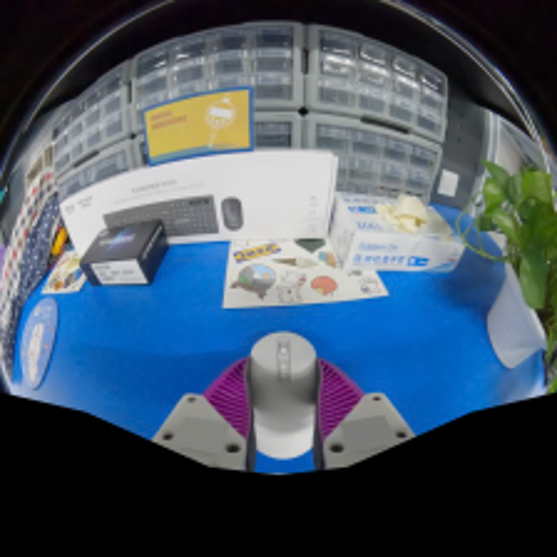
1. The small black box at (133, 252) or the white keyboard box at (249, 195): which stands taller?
the white keyboard box
